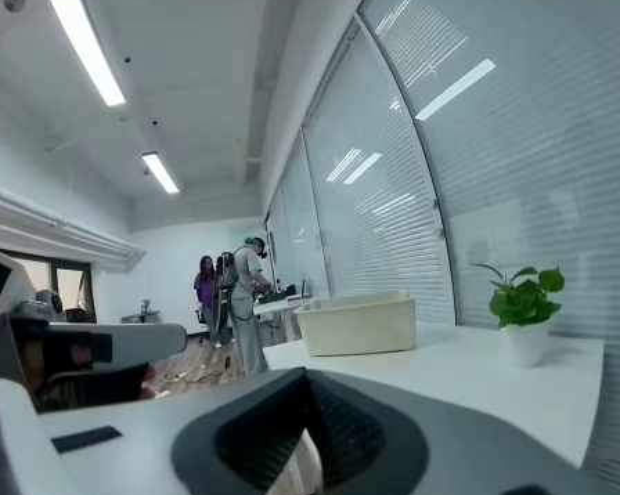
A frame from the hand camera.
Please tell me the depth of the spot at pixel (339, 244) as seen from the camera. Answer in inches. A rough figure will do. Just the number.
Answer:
57
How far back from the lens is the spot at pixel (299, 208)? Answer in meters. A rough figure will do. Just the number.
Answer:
2.22
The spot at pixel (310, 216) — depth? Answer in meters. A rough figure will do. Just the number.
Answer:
1.91
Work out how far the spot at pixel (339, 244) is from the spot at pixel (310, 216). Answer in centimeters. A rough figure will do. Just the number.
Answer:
58
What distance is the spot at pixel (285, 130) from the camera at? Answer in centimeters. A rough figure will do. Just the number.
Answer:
233
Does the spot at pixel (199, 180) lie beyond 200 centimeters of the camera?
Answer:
Yep.
